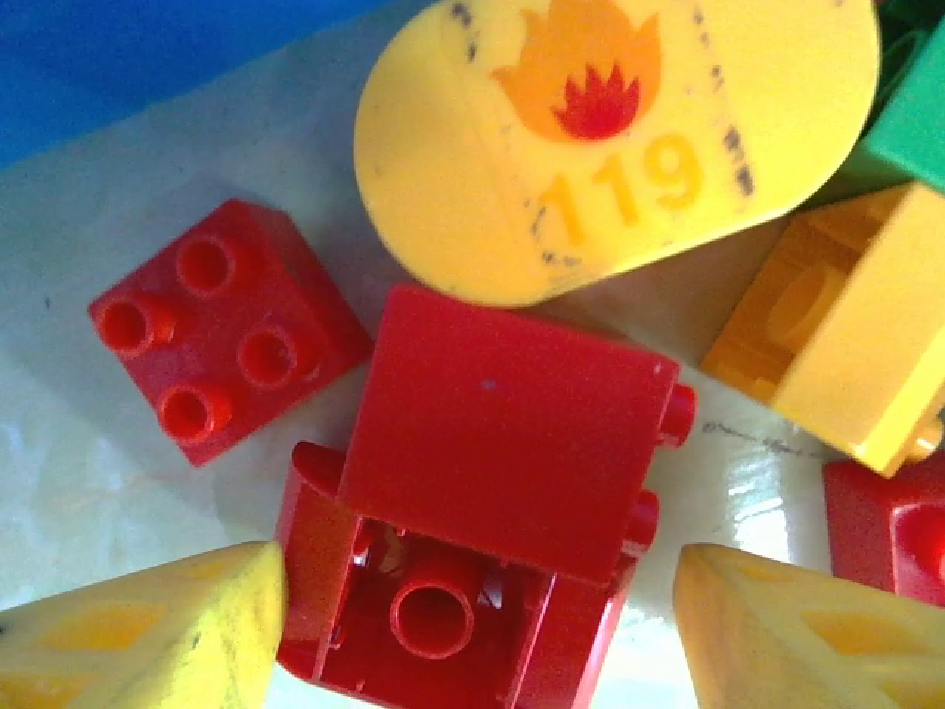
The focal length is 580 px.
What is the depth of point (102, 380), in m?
0.11
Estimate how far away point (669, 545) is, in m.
0.11
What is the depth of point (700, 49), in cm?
6.7
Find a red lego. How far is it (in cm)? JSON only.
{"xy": [231, 325], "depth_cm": 8.7}
